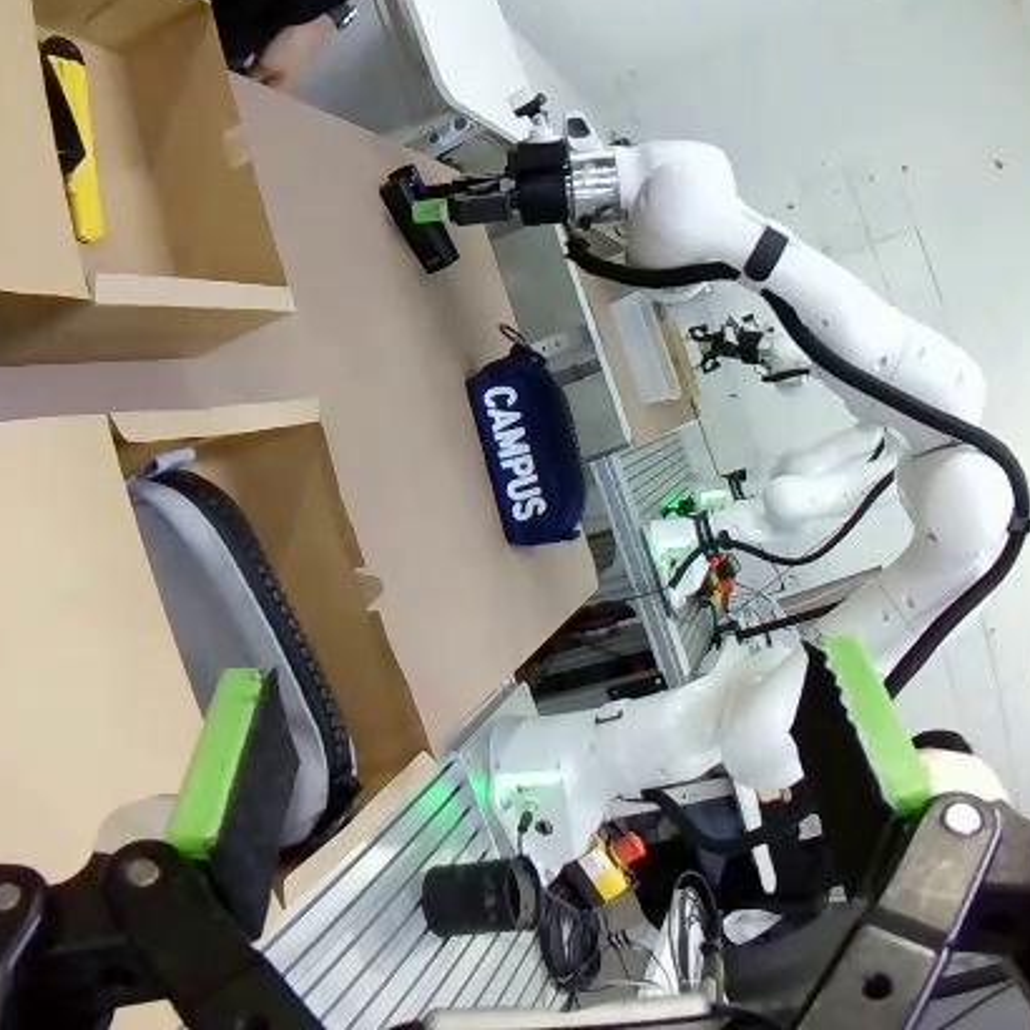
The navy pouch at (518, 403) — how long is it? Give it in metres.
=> 0.211
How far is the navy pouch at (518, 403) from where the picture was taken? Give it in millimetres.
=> 1020
